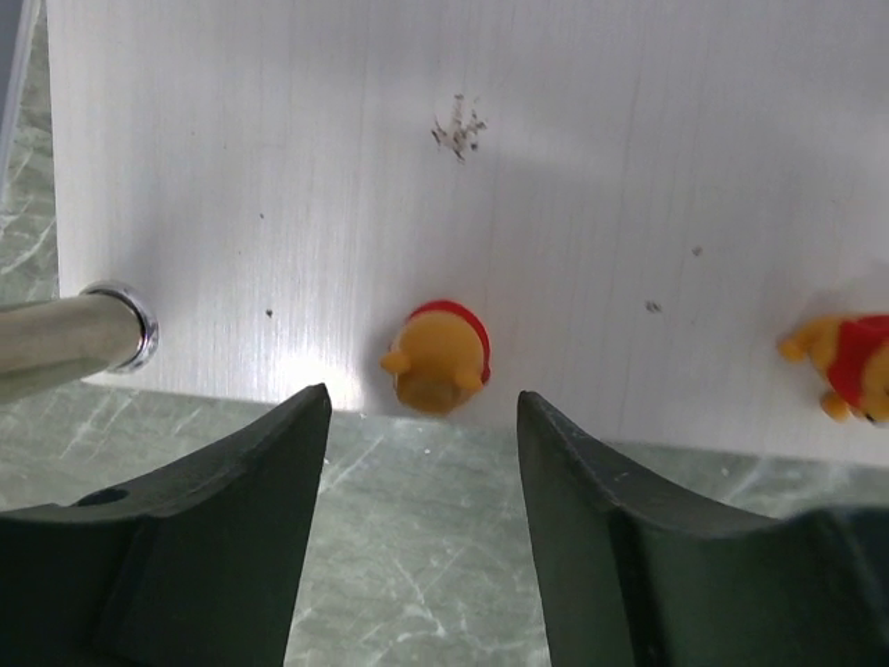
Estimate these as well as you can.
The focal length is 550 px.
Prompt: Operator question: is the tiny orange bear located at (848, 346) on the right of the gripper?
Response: Yep.

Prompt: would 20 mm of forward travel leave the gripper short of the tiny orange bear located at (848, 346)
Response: Nope.

